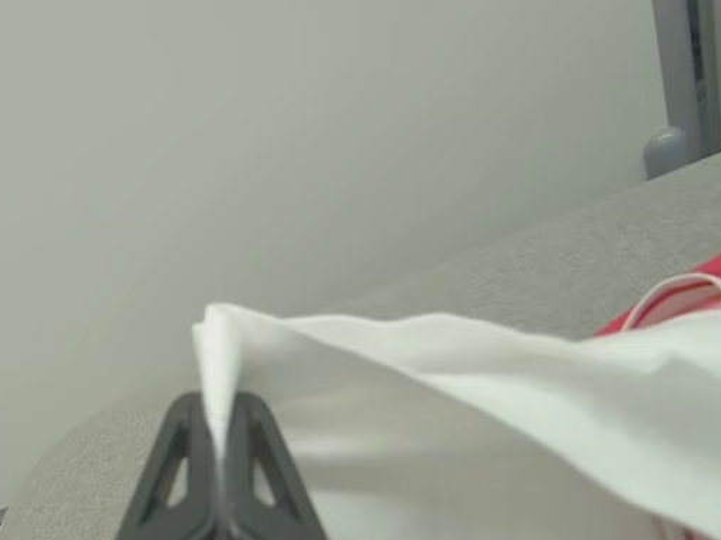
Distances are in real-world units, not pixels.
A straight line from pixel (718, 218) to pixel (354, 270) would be 440 mm long.
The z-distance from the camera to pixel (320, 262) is 752 mm.
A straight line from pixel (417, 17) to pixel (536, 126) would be 156 mm long.
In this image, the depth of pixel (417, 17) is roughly 655 mm.
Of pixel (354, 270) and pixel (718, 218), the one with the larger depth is pixel (354, 270).
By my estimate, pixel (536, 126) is 718 mm from the camera.
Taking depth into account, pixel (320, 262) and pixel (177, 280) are 154 mm apart.
